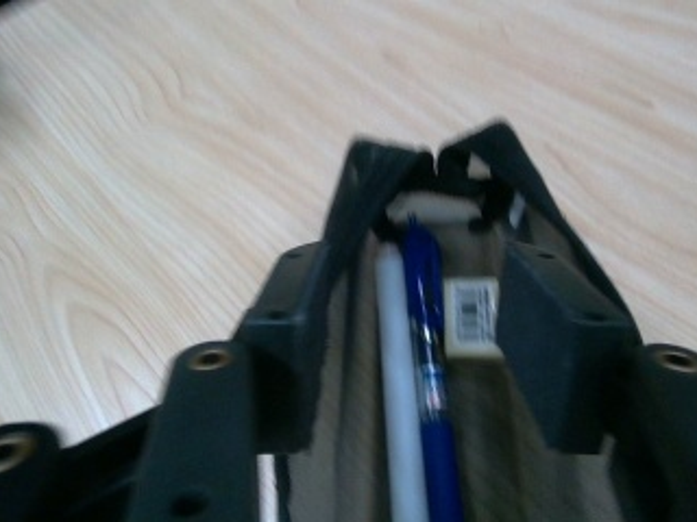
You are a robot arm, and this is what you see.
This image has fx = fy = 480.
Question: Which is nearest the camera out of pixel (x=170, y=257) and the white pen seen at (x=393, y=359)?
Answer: The white pen seen at (x=393, y=359) is the nearer one.

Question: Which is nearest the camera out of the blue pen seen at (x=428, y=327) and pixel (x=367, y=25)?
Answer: The blue pen seen at (x=428, y=327) is the nearer one.

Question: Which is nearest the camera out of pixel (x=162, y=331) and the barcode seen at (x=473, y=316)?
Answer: The barcode seen at (x=473, y=316) is the nearer one.

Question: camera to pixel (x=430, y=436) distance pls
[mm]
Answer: I'd estimate 170 millimetres.

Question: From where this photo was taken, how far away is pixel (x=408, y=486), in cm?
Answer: About 16.3 centimetres.

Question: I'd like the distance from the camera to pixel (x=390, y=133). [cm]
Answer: Roughly 25.8 centimetres from the viewpoint.

